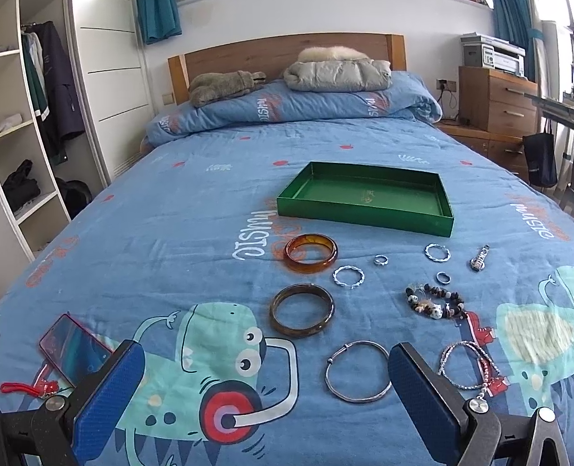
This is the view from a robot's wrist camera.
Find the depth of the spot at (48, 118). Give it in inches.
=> 36.9
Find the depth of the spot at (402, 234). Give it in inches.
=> 16.7
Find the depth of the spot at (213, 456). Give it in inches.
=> 7.3
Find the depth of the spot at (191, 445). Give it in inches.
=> 7.7
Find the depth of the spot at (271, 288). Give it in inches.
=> 14.0
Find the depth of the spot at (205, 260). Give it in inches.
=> 16.5
